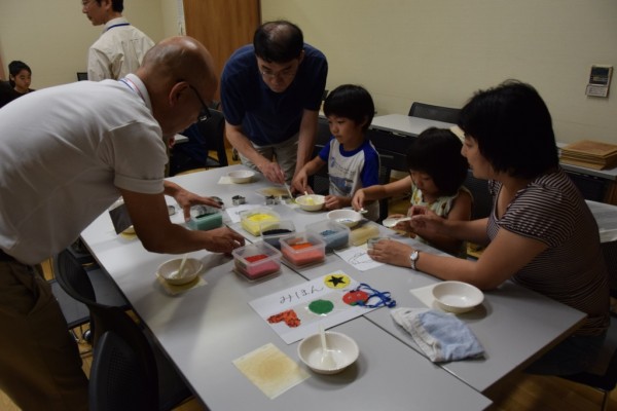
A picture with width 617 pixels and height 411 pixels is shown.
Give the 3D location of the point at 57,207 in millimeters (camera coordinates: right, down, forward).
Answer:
(-677, 4, 1130)

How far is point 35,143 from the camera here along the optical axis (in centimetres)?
105

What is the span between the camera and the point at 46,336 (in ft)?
4.14

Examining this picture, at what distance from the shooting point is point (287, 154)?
8.87 feet

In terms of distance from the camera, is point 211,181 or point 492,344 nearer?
point 492,344

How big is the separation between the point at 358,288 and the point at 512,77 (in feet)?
9.60

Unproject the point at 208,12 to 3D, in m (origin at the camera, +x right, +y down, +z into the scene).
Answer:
(-1.30, -2.50, 5.45)

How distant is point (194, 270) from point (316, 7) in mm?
4514

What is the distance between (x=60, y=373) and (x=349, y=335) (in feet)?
3.00

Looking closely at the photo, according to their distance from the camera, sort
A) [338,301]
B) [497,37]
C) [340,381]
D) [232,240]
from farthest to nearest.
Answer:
1. [497,37]
2. [232,240]
3. [338,301]
4. [340,381]

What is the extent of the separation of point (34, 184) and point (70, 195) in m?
0.09

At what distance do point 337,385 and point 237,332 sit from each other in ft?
1.06

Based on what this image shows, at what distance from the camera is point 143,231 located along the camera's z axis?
1.23 meters

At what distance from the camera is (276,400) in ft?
2.99

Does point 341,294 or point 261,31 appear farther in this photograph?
point 261,31

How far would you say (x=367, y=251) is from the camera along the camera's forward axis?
1553 mm

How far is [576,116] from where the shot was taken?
319cm

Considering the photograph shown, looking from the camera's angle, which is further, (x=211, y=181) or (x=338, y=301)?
(x=211, y=181)

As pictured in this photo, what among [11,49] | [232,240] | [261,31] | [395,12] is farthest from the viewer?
[11,49]

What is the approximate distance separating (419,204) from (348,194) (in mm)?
457

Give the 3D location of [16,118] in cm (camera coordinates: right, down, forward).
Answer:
(-74, -22, 107)

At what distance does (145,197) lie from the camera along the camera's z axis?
1.16 meters

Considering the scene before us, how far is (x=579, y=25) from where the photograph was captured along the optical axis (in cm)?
304
